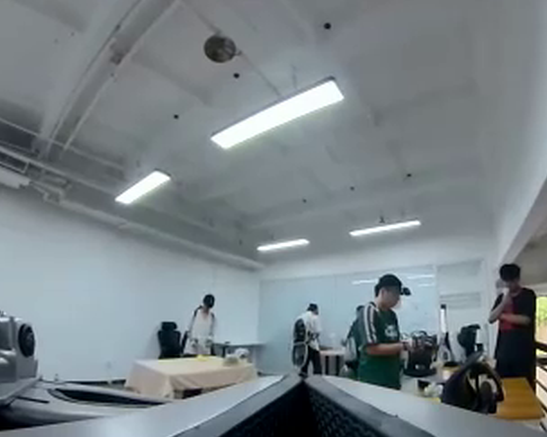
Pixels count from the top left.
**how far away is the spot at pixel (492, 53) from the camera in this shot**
Depth: 1.67 metres.

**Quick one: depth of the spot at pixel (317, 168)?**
4.04 metres.

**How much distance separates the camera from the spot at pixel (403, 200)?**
Maybe 4.50 metres.

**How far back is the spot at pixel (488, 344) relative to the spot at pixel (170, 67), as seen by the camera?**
Estimated 0.89 metres.

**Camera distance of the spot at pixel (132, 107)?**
The camera is 2.91 metres from the spot at pixel (132, 107).

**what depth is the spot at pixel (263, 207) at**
The spot at pixel (263, 207) sits about 5.39 metres away.

